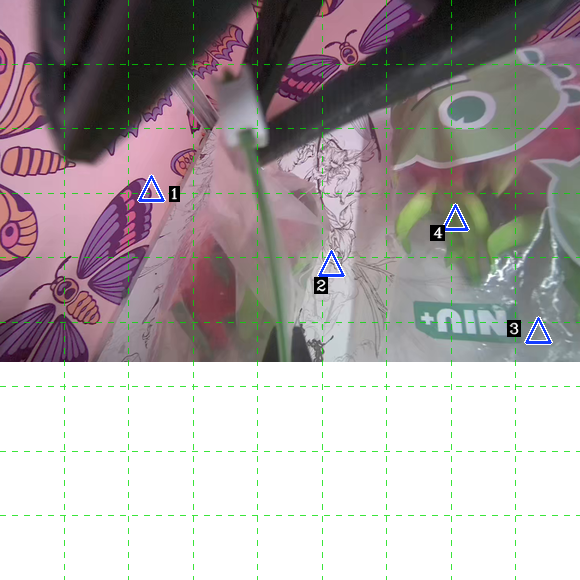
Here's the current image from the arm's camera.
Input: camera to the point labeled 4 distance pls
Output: 229 millimetres, roughly.
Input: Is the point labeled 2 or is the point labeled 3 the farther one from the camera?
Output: Looks like the point labeled 2.
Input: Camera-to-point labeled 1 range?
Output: It's roughly 491 millimetres from the lens.
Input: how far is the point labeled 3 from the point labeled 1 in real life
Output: approx 542 millimetres
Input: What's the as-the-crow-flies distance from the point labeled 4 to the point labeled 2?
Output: About 150 millimetres, straight-line.
